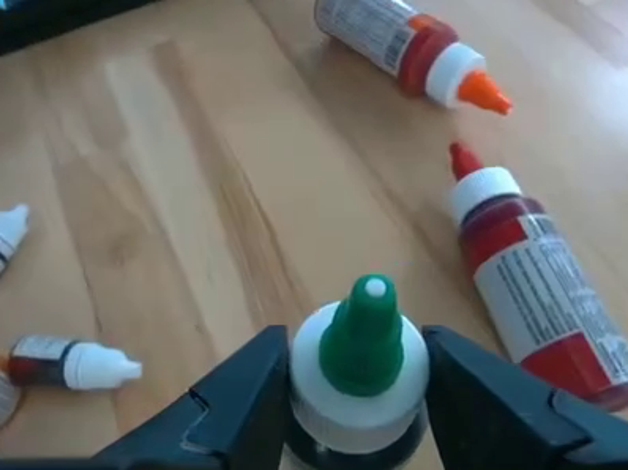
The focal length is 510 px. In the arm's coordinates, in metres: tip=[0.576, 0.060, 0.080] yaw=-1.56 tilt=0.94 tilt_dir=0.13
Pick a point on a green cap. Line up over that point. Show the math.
Green cap: at (362, 338)
Going straight down, the gripper lands at: (366, 354)
Error right in the picture ≈ 0.001 m
Error up in the picture ≈ -0.007 m, ignoring height (the point only appears above the landing spot because of the viewpoint)
Picture right, in the arm's axes = (cos(yaw), sin(yaw)) = (cos(-1.56), sin(-1.56)) = (0.011, -1.000)
Picture up, in the arm's axes = (-sin(yaw), cos(yaw)) = (1.000, 0.011)
Move = error right × picture right + error up × picture up = 0.001 × (0.011, -1.000) + (-0.007) × (1.000, 0.011) = (-0.007, -0.001) m
Goal = tip + move = (0.576, 0.060) + (-0.007, -0.001) = (0.569, 0.059) m
Length of the move = √((-0.007)² + (-0.001)²) = 0.007 m
Lined up to begin with (within 0.02 m)? 0.007 < 0.02, so yes
